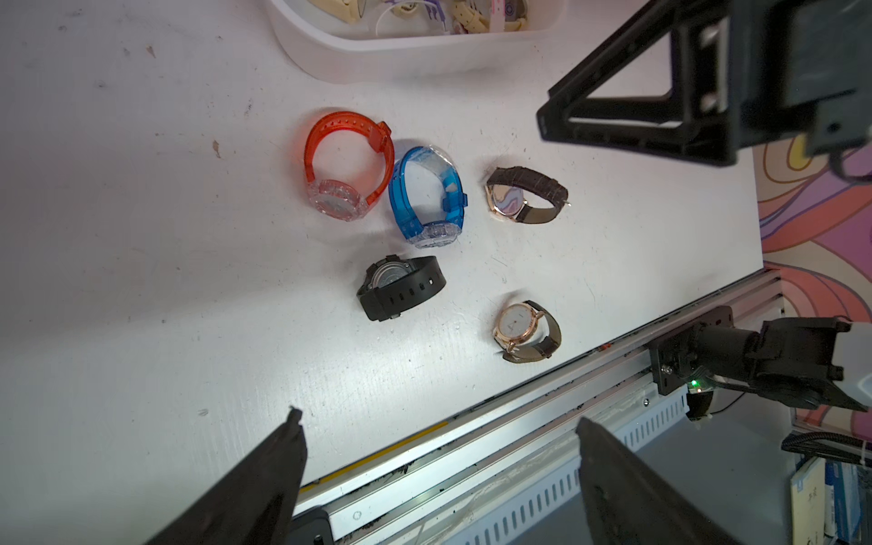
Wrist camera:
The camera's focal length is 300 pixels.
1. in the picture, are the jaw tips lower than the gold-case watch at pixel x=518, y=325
Yes.
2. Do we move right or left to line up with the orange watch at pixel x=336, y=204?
For the orange watch at pixel x=336, y=204, it's left.
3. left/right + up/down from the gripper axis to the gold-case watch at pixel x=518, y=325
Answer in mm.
Move the gripper 74 mm to the right and 82 mm down.
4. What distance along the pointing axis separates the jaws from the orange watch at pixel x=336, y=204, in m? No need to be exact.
About 0.15 m, forward only.
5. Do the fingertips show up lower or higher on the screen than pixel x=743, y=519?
The fingertips are higher in the image.
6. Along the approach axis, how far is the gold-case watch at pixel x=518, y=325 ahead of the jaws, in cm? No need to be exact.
I'd say 16 cm.
